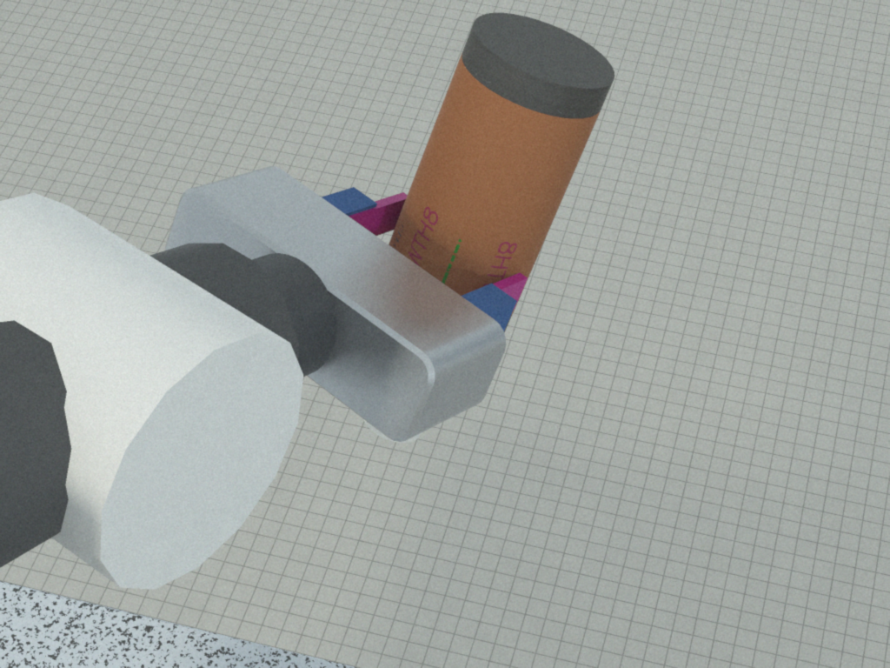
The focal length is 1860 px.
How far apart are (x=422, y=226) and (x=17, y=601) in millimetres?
383

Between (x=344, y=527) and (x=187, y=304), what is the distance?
1.568 metres

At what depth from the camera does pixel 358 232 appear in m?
0.798

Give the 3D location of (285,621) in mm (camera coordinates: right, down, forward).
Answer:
(-181, 325, 2107)

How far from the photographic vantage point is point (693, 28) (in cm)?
282.2

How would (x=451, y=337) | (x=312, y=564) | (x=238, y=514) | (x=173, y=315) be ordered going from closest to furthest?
(x=173, y=315) < (x=238, y=514) < (x=451, y=337) < (x=312, y=564)

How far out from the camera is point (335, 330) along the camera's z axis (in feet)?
2.466

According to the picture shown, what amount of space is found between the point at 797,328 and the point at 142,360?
73.82 inches

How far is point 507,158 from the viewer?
80.7 cm

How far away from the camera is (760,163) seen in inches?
103.20

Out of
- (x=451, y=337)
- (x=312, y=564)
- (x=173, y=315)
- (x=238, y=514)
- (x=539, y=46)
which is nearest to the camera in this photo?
(x=173, y=315)

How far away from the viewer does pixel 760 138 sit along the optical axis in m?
2.656

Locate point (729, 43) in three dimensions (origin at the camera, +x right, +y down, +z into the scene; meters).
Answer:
(0.428, -0.436, 2.798)

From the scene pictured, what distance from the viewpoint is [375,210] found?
85.1 centimetres

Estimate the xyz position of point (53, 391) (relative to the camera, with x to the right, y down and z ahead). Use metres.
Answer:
(-0.130, 0.019, 0.619)

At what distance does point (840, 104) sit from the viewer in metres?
2.706

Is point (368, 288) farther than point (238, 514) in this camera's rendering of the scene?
Yes

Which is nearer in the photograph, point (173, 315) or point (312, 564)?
point (173, 315)

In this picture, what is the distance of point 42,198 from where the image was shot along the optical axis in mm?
686

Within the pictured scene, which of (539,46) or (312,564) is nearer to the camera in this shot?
(539,46)

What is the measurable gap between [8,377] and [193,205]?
18.8cm

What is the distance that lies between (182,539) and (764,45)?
2260 mm

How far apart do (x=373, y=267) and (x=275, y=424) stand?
0.382ft
